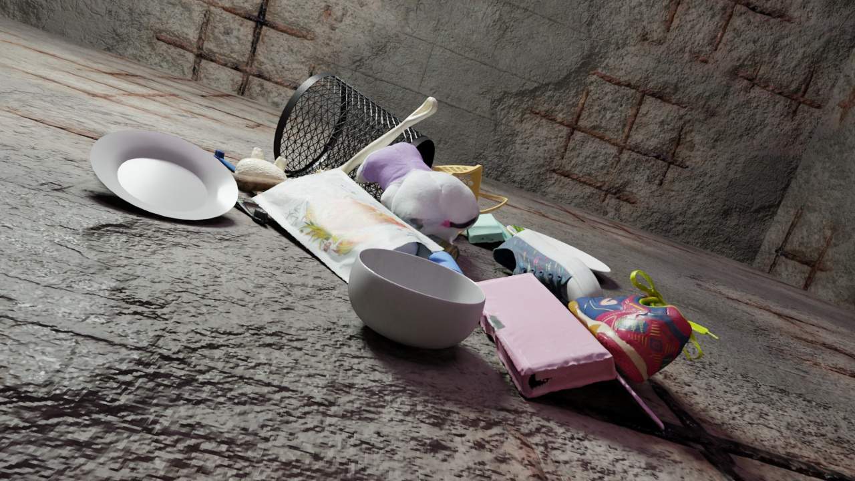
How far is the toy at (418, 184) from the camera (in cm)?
94.1
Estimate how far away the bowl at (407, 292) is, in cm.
59.1
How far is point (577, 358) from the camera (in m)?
0.625
